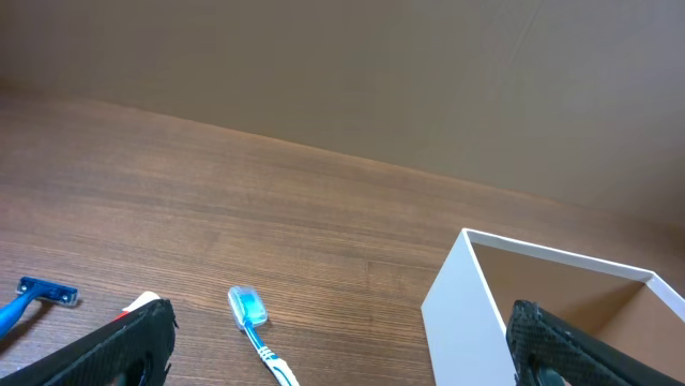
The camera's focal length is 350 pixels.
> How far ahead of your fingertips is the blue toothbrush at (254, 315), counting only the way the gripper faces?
Around 137 mm.
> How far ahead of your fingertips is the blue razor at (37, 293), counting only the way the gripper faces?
Around 120 mm.
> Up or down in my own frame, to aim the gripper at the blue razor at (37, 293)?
Down.
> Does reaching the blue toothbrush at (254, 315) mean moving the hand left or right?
Left.
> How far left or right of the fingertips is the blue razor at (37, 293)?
220 mm left.
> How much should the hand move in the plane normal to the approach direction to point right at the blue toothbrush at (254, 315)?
71 mm left and 139 mm down.
